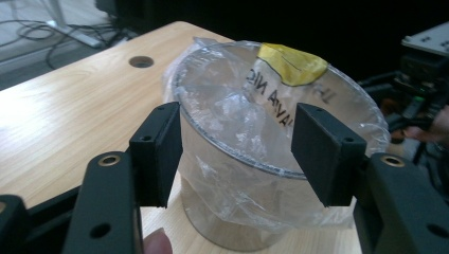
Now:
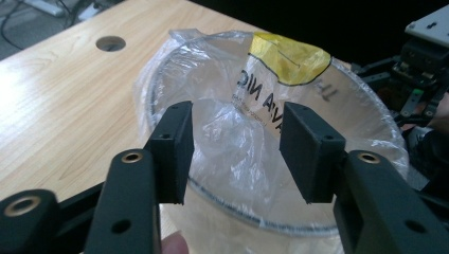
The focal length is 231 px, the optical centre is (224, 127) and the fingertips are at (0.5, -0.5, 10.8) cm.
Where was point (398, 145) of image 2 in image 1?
[386, 139]
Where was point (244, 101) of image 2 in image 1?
[251, 92]
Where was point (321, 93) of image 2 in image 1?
[321, 96]
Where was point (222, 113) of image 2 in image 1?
[232, 95]
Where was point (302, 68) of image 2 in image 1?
[302, 72]
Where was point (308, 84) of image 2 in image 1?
[308, 85]
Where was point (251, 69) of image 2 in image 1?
[258, 69]
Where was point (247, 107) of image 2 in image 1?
[254, 99]
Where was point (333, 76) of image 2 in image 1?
[330, 80]
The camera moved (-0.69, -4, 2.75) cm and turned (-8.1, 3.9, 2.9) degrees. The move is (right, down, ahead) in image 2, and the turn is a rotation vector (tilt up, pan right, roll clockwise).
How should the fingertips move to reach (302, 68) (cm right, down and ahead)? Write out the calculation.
In image 1: (302, 72)
Lens distortion: small
Without the rotation = (302, 72) rotated by (8.1, -3.9, -2.9) degrees = (284, 34)
Shift in y = 34 − 68 = -34 px
Pixels from centre = 34 − 127 = -93 px
Depth = (focal length × move down − pixels from centre × move ahead) ÷ shift = (231 × (-4) − (-93) × 2.75) ÷ (-34) = (-924 − (-255.75)) ÷ (-34) = -668.25 ÷ (-34) = 19.7 cm
Right of the camera = (x − centre x) × depth ÷ focal length = (302 − 224) × 19.7 ÷ 231 = 6.7 cm
Down from the camera = (y − centre y) × depth ÷ focal length = (68 − 127) × 19.7 ÷ 231 = -5.0 cm
Offset = (right, down, depth) − fingertips = (6.7, -5.0, 19.7) − (0.5, -0.5, 10.8) = (6.2, -4.5, 8.9) cm
Between the fingers? no
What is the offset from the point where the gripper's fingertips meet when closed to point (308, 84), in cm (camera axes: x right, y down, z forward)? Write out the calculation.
In image 1: (308, 85)
Lens distortion: small
Without the rotation = (308, 85) rotated by (8.1, -3.9, -2.9) degrees = (290, 48)
Shift in y = 48 − 84 = -36 px
Pixels from centre = 48 − 127 = -79 px
Depth = (focal length × move down − pixels from centre × move ahead) ÷ shift = (231 × (-4) − (-79) × 2.75) ÷ (-36) = (-924 − (-217.25)) ÷ (-36) = -706.75 ÷ (-36) = 19.6 cm
Right of the camera = (x − centre x) × depth ÷ focal length = (308 − 224) × 19.6 ÷ 231 = 7.1 cm
Down from the camera = (y − centre y) × depth ÷ focal length = (84 − 127) × 19.6 ÷ 231 = -3.6 cm
Offset = (right, down, depth) − fingertips = (7.1, -3.6, 19.6) − (0.5, -0.5, 10.8) = (6.6, -3.1, 8.8) cm
Between the fingers? no
